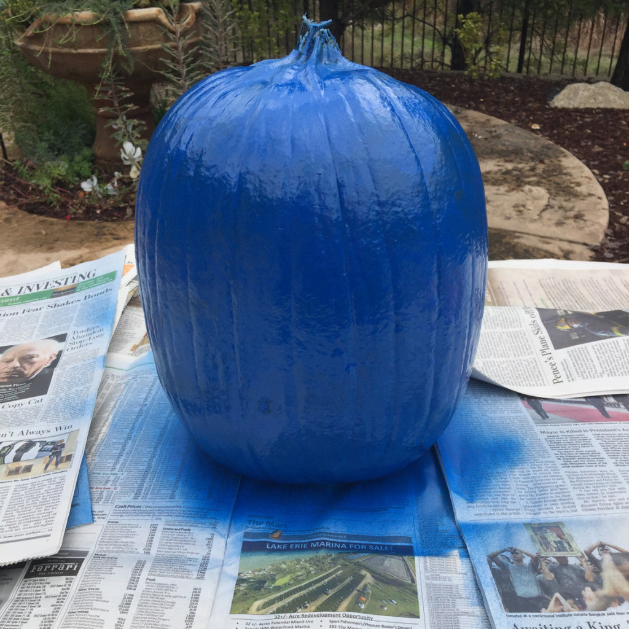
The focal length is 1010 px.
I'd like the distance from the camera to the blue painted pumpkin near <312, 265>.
Approximately 598 mm.
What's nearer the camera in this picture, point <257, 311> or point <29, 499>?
point <257, 311>
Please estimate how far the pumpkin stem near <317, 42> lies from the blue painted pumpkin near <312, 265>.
152 mm
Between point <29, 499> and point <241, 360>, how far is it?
Best guess: 199 mm.
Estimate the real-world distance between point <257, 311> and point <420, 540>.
Estimated: 198 mm.
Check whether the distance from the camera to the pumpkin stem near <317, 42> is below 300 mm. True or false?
False
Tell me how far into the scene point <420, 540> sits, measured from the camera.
Approximately 677 mm.
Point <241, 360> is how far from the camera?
That's 631 mm.
